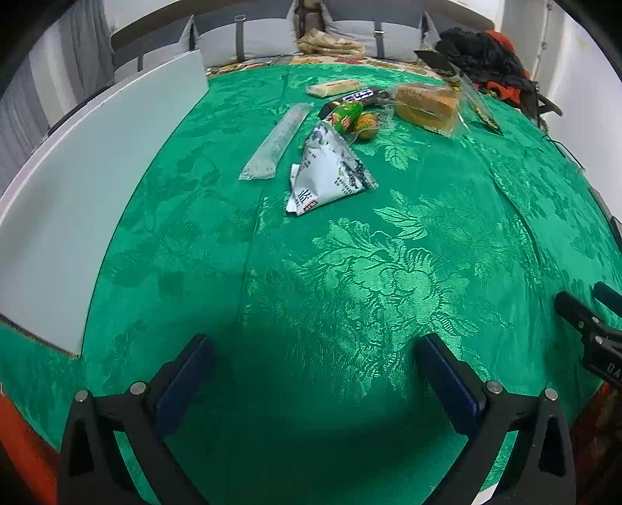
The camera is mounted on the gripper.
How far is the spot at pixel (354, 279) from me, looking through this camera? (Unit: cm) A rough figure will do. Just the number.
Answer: 13
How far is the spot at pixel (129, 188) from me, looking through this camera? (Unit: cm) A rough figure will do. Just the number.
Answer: 18
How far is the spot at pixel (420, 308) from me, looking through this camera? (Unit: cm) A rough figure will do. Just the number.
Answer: 12
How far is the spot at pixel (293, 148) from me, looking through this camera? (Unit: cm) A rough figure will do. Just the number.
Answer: 20
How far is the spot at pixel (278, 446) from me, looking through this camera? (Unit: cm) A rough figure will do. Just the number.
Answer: 9
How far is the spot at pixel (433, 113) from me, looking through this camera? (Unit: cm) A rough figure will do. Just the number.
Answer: 21
